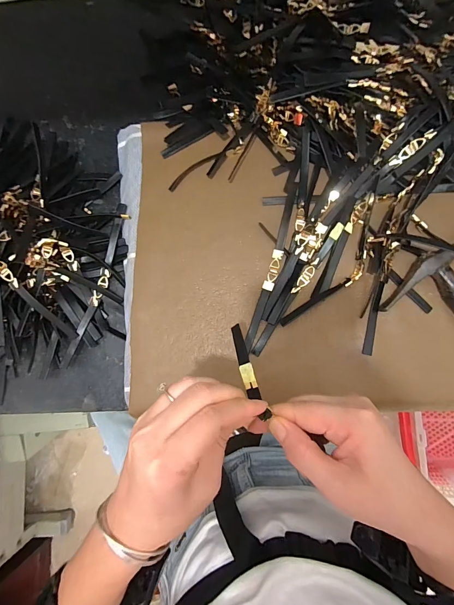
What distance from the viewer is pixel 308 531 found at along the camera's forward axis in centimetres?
33.9

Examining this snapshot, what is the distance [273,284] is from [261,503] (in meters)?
0.259

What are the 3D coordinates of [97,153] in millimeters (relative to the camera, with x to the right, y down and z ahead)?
(-182, -208, 435)

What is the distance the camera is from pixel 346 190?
370 millimetres

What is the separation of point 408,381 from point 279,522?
213 millimetres

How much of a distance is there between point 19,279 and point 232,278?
0.249 metres

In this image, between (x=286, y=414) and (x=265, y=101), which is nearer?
(x=286, y=414)

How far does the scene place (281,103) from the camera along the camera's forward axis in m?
0.380

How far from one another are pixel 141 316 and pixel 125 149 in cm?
22.9

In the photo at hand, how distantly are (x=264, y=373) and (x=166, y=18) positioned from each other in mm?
503

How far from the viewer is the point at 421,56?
0.354 meters

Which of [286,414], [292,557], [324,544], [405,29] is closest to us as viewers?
[286,414]

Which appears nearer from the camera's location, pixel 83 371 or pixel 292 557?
pixel 292 557

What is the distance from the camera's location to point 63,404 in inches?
15.34

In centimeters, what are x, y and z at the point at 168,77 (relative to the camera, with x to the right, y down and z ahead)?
(-8.2, -31.3, 43.2)

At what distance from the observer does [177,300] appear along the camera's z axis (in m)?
0.376

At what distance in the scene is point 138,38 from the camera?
1.434 feet

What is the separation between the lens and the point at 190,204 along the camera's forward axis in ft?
1.275

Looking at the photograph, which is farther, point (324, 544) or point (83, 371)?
point (83, 371)

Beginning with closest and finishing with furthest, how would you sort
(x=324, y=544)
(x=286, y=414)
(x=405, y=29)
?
(x=286, y=414) < (x=324, y=544) < (x=405, y=29)

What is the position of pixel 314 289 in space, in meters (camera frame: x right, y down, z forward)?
(0.102, -0.016, 0.363)

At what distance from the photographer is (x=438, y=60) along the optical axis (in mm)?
351

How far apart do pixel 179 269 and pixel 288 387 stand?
187 mm
